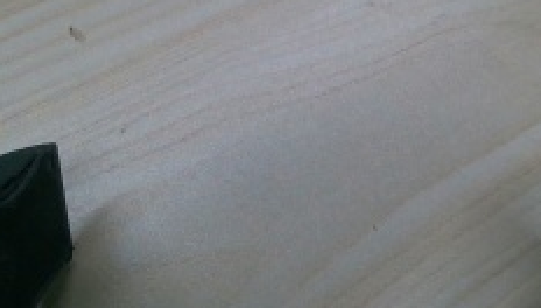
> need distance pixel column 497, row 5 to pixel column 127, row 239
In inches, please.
4.0 inches.
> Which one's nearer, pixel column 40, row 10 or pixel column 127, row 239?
Pixel column 127, row 239.
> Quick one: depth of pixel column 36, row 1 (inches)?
4.8 inches.
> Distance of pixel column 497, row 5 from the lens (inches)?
4.8 inches.
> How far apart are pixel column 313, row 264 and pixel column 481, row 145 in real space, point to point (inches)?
1.7 inches.
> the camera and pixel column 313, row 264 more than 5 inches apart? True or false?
False.
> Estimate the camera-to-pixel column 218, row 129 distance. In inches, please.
4.2 inches.
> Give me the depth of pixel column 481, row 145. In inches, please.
4.2 inches.
